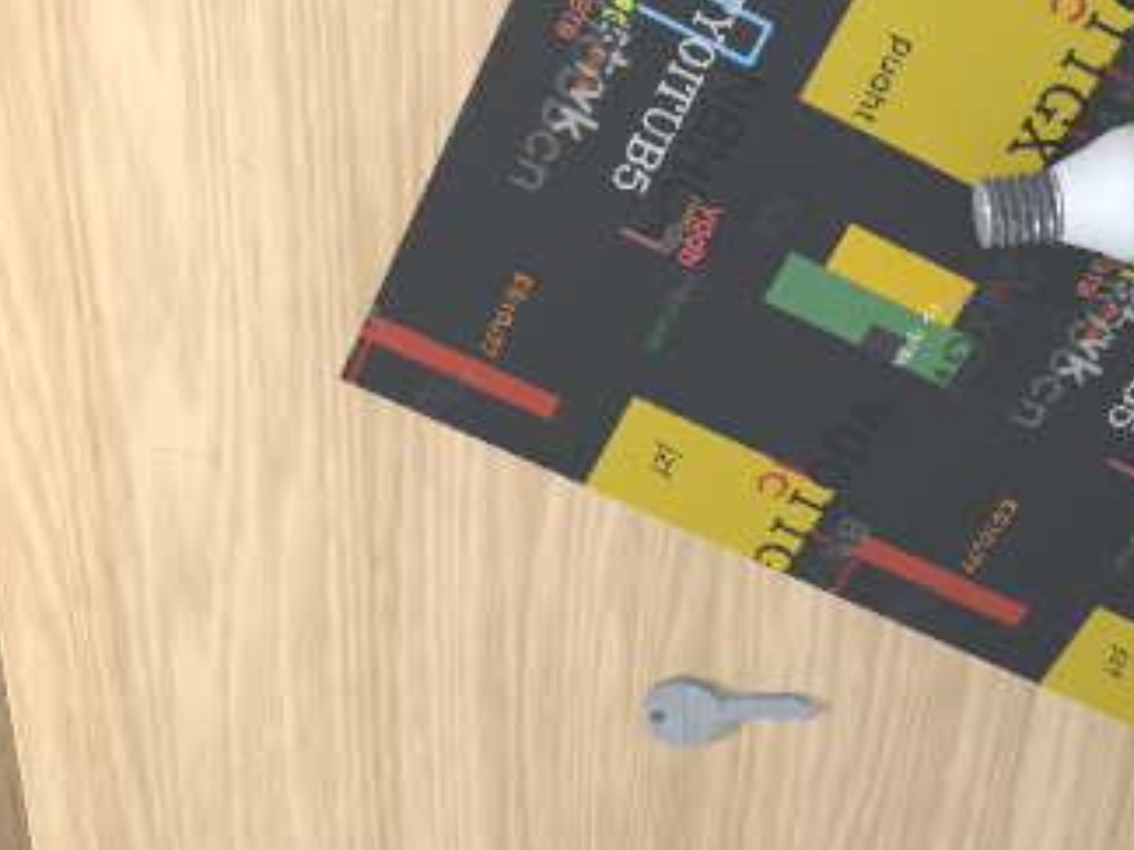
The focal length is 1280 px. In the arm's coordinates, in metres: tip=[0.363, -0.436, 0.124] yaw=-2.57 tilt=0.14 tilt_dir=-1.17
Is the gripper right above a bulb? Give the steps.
Bulb: pixel (1107, 197)
Going straight down, the gripper lands at: (636, 72)
Offset right in the image ≈ 0.085 m
Offset up in the image ≈ -0.020 m
Image right, in the arm's axes = (cos(yaw), sin(yaw)) = (cos(-2.57), sin(-2.57)) = (-0.841, -0.541)
Image up, in the arm's axes = (-sin(yaw), cos(yaw)) = (0.541, -0.841)
Move = offset right × image right + offset up × image up = 0.085 × (-0.841, -0.541) + (-0.020) × (0.541, -0.841) = (-0.082, -0.029) m
Target = tip + move = (0.363, -0.436) + (-0.082, -0.029) = (0.281, -0.465) m
Distance to move = √((-0.082)² + (-0.029)²) = 0.087 m
Lined up (within 0.02 m)? 0.087 ≥ 0.02, so no
